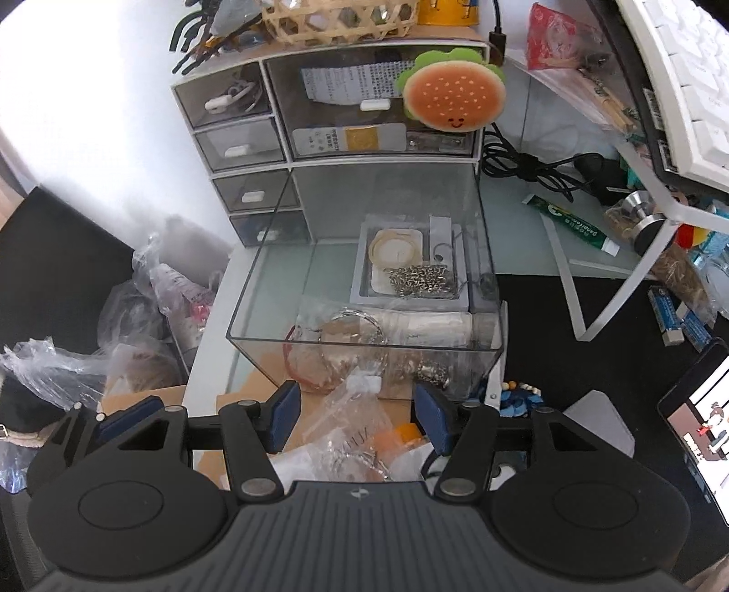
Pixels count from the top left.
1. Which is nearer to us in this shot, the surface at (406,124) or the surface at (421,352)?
surface at (421,352)
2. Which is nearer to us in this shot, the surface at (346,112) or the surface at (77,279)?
surface at (346,112)
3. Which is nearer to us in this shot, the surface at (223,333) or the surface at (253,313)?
surface at (253,313)
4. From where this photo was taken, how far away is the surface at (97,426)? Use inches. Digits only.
6.5
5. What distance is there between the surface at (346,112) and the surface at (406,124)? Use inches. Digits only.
1.7
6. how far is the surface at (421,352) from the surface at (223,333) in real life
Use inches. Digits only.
7.6
